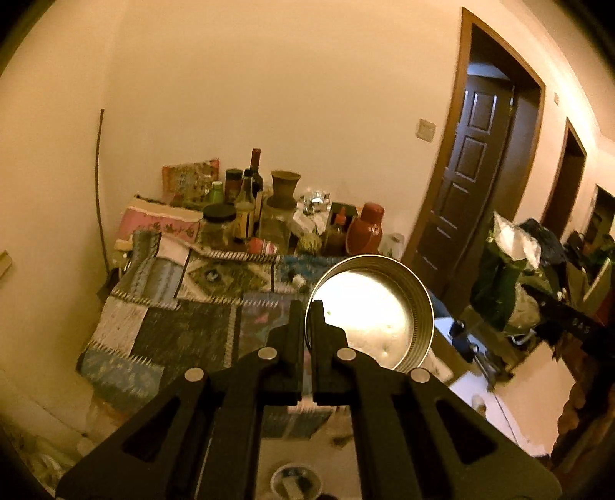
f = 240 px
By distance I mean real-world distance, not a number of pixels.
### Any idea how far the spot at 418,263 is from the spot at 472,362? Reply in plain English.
My estimate is 108.1 centimetres.

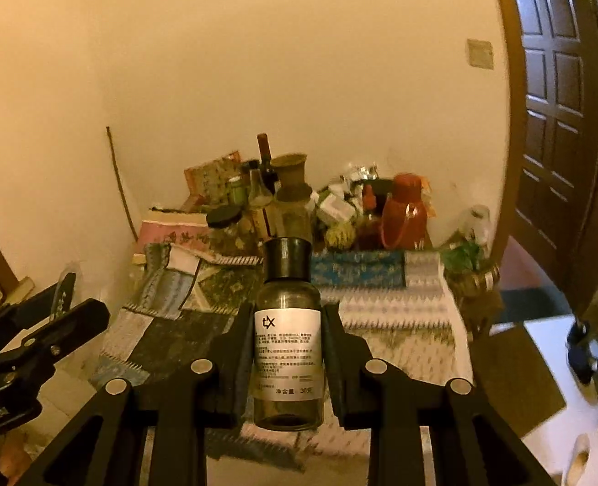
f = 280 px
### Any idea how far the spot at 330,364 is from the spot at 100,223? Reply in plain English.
My estimate is 120.9 centimetres.

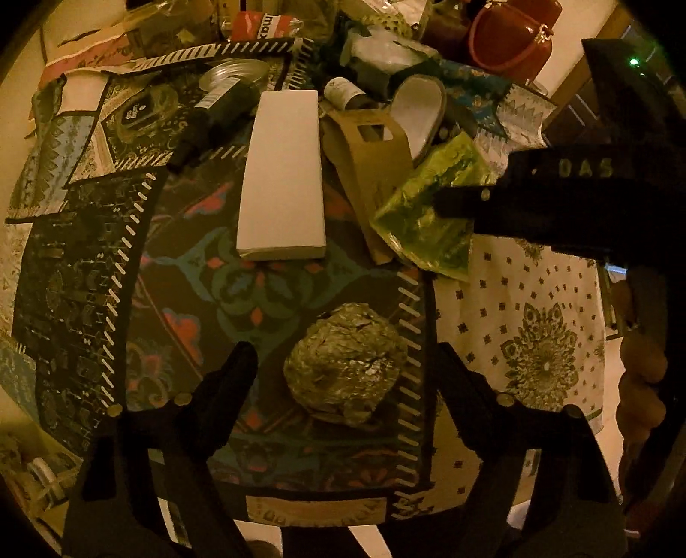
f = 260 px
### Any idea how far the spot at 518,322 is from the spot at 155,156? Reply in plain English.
My estimate is 33.0 centimetres.

